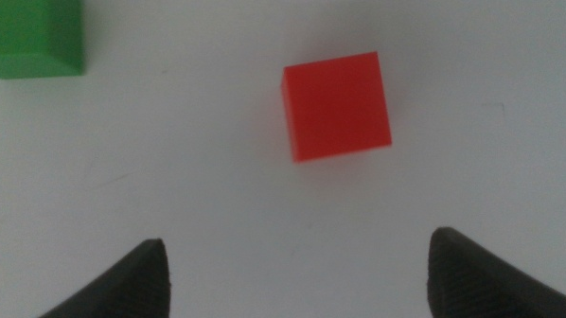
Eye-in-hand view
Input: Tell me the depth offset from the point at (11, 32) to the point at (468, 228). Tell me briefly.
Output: The gap is 2 inches.
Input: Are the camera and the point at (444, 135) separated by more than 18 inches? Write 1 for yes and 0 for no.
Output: 0
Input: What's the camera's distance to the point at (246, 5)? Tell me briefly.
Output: Estimated at 11 inches.
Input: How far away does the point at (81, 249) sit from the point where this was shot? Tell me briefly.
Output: Approximately 10 inches.
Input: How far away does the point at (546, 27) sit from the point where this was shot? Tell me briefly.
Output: 12 inches from the camera.
